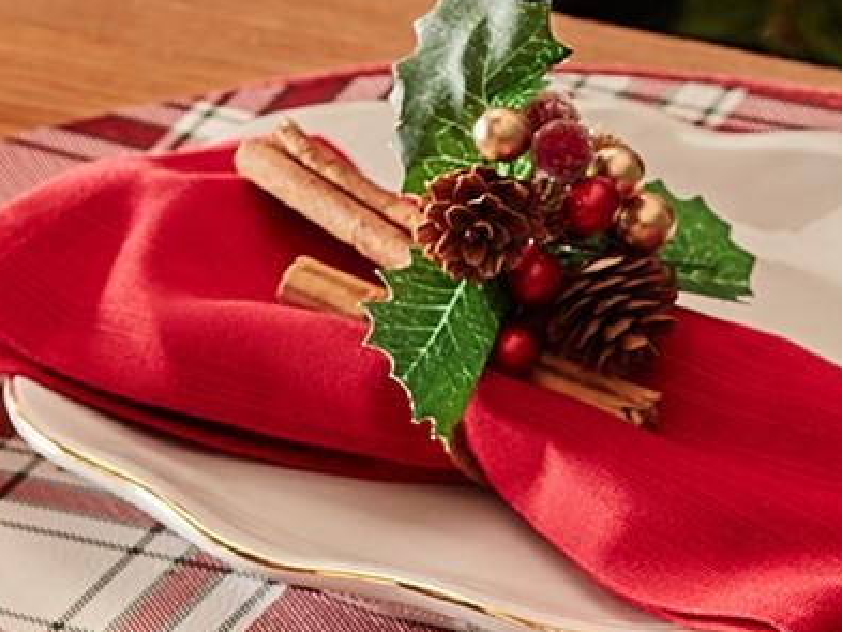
Query: how long is the cinnamon stick at 547,375
[centimetres]
Result: 7.7cm
Query: I want to know how far the white dinner plate at 808,288 is from the camera. [centimetres]
Result: 119.2cm
Query: How far is the cinnamon stick at 547,375 from where the picture was taken? [centimetres]
Result: 111.1cm
